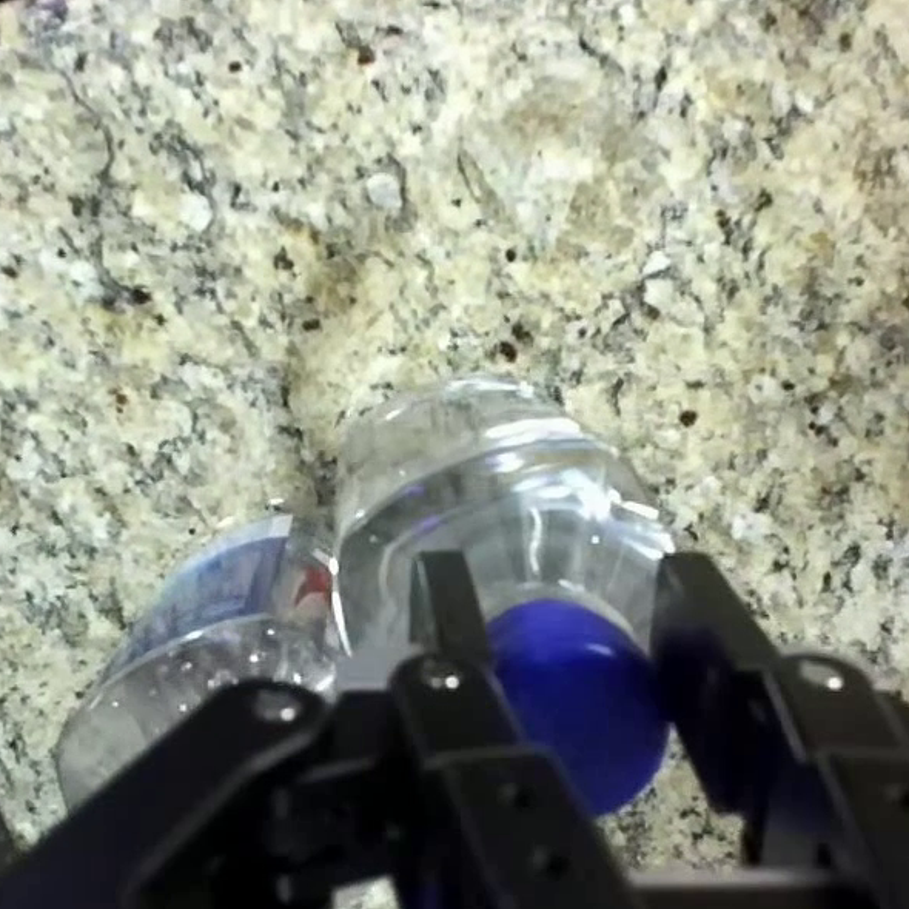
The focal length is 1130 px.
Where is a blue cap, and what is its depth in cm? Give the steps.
Location: (570, 664)
Edges: (511, 609), (655, 774)
Size in pixels = sqrt((655 - 511)^2 + (774 - 609)^2) = 219 px
Actual size ≈ 3.1 cm
Depth = focal length * actual size / size in pixels = 1130 * 3.1 / 219 = 16.0 cm
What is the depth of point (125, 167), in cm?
32.5
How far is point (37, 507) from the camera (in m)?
0.342
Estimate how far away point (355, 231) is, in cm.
33.2
